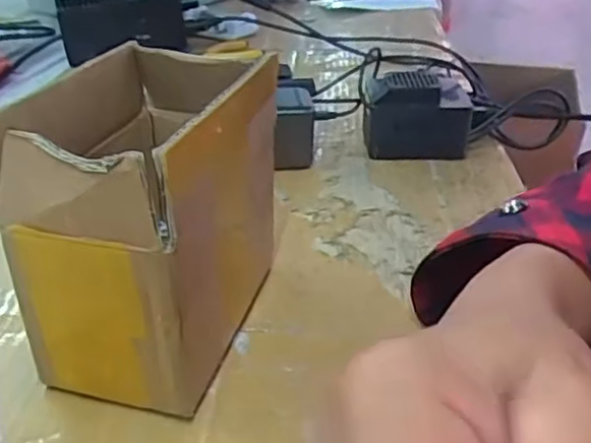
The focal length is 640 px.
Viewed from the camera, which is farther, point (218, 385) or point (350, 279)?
point (350, 279)

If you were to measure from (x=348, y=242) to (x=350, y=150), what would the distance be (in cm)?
14.1

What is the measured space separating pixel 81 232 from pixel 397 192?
27.5 centimetres

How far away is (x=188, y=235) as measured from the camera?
24.3cm

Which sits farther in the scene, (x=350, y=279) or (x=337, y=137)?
(x=337, y=137)

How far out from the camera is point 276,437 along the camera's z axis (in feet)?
0.89

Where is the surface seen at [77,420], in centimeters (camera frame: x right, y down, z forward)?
(-9.5, 8.7, 27.5)

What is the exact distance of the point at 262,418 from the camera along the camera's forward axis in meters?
0.28

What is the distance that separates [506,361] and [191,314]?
0.15 meters

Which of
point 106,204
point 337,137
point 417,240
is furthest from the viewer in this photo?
point 337,137

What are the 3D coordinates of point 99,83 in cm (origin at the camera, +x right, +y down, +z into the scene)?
(-9.0, -6.3, 29.0)

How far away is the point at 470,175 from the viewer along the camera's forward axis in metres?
0.49

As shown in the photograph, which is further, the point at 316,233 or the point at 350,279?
the point at 316,233

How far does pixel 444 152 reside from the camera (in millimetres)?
510

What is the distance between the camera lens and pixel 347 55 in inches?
29.21

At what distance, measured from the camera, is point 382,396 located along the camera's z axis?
0.440ft

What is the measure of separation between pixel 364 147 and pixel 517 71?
1.29 metres

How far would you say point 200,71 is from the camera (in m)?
0.32

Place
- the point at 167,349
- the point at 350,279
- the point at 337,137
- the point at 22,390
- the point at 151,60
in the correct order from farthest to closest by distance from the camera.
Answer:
the point at 337,137 → the point at 350,279 → the point at 151,60 → the point at 22,390 → the point at 167,349

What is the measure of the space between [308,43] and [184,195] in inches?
23.07

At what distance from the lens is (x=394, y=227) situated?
1.378ft

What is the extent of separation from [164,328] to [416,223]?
22.7 cm

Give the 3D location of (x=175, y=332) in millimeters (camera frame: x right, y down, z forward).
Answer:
(-47, 44, 249)
